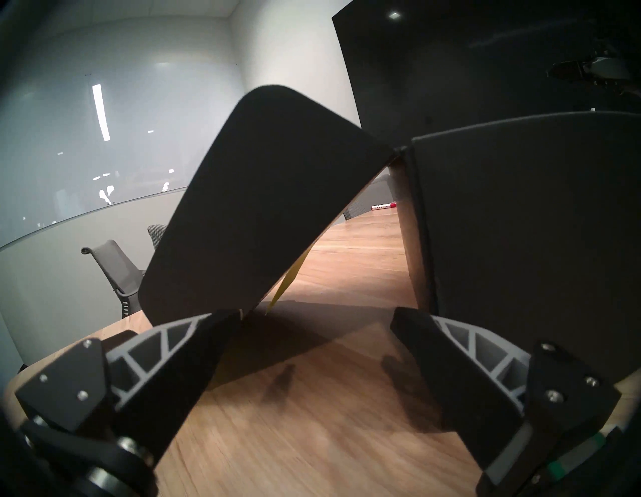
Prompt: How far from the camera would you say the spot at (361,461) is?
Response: Looking through the camera, the spot at (361,461) is about 11.9 cm away.

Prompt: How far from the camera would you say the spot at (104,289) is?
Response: Looking through the camera, the spot at (104,289) is about 171.6 cm away.

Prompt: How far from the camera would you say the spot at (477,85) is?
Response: Looking through the camera, the spot at (477,85) is about 89.9 cm away.

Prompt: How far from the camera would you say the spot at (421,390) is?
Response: Looking through the camera, the spot at (421,390) is about 15.6 cm away.

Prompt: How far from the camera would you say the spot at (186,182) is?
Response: Looking through the camera, the spot at (186,182) is about 210.5 cm away.

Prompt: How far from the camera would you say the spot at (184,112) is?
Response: Looking through the camera, the spot at (184,112) is about 205.3 cm away.

